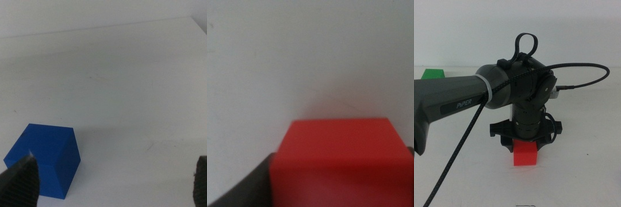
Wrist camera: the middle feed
To have my jaws aim straight at the red cube at x=343, y=161, which way in my camera view: up or down? Up
How far is the red cube at x=343, y=161 laterally from where the fingertips are? Roughly is fine. 2 mm to the left
Estimate how far from the lens the red cube at x=343, y=161 is. Roughly is fine. About 100 mm
